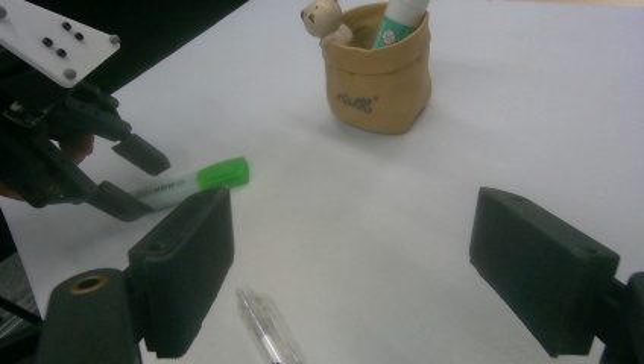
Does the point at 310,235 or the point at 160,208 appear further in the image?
the point at 160,208

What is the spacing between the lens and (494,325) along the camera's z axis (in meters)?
0.162

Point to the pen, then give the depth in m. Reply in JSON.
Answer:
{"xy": [266, 331], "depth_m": 0.191}

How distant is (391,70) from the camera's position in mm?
222

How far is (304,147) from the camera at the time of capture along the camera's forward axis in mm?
286

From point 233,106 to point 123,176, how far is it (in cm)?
13.1

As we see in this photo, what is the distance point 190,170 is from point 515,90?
0.945 feet

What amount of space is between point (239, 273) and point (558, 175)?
0.214m

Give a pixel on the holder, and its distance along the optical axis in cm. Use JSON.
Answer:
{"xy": [377, 75], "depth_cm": 22.5}

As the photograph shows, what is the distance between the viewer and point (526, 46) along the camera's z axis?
11.64 inches

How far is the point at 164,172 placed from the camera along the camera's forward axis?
316mm

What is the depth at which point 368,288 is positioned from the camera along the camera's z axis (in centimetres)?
19.1

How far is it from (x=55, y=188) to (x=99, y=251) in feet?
0.269

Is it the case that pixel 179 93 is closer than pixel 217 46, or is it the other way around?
pixel 179 93

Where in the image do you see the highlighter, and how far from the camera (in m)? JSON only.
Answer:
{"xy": [198, 179], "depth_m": 0.275}

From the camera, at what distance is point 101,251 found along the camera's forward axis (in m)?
0.270

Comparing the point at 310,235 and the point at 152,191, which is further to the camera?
the point at 152,191

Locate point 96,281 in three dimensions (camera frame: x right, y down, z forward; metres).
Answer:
(-0.043, 0.019, 0.063)

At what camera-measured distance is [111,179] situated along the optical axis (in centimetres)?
33.1

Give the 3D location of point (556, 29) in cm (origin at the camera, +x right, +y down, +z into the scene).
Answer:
(21.5, -14.0, 30.0)
